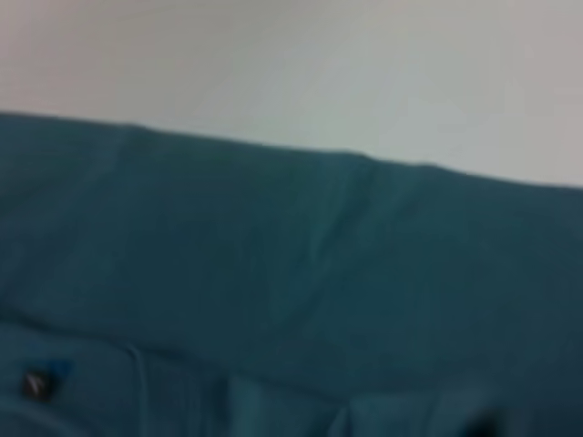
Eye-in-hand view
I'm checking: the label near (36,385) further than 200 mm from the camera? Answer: Yes
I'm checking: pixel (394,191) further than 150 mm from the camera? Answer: Yes
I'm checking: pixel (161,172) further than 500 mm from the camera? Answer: No
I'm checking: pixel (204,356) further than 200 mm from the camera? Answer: Yes
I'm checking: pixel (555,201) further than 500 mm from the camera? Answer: No
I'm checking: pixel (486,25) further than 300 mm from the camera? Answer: Yes
